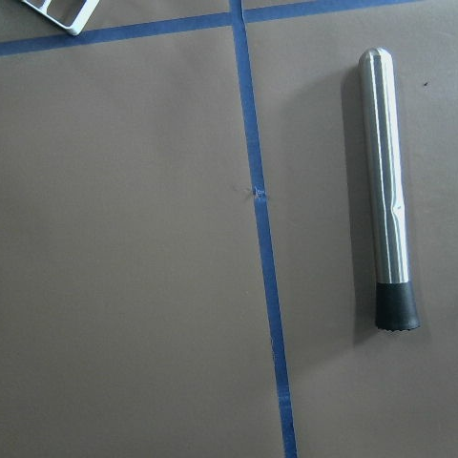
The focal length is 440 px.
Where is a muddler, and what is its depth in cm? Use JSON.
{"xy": [388, 229], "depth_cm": 32.9}
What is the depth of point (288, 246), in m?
0.349
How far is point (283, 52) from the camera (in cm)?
33.7
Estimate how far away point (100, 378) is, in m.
0.356
